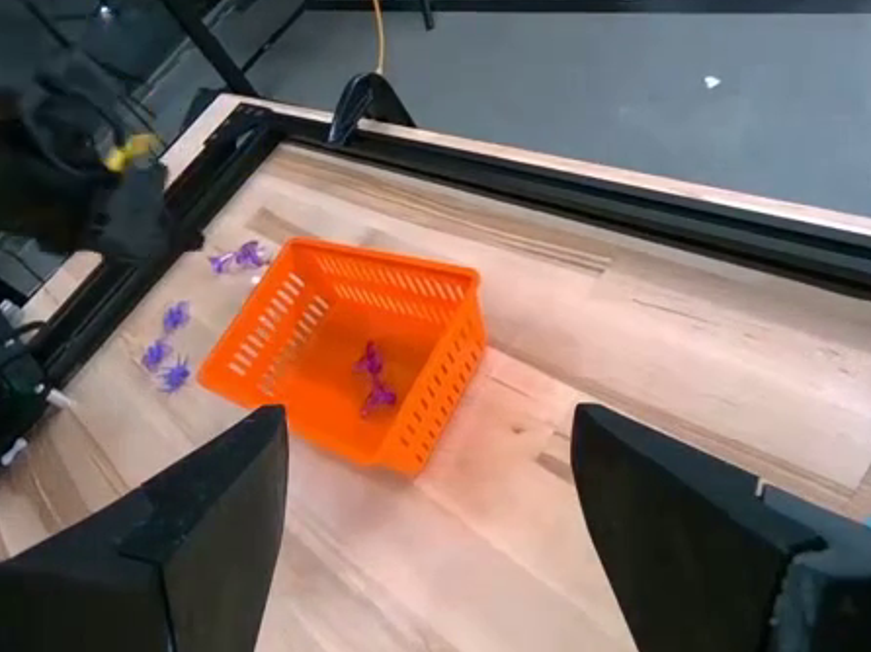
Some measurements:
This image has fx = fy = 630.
- side shift to align with the basket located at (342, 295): 4 centimeters to the left
- camera-to-basket distance: 43 centimeters
